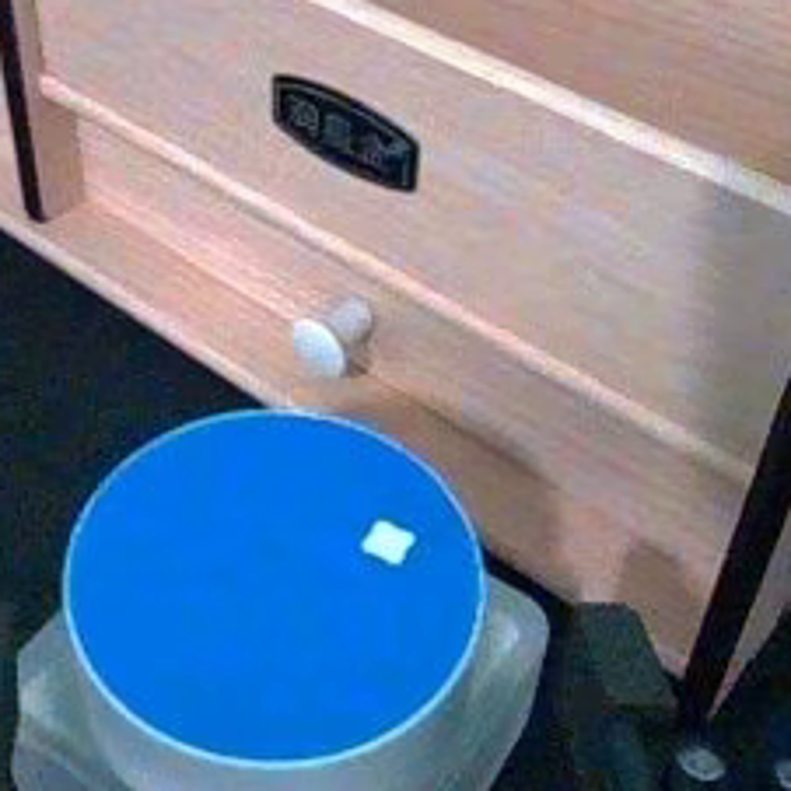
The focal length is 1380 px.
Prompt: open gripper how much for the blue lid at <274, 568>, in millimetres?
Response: The estimated width of the blue lid at <274, 568> is 52 millimetres.

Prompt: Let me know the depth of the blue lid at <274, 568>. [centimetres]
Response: In this image, the depth of the blue lid at <274, 568> is roughly 17.5 centimetres.

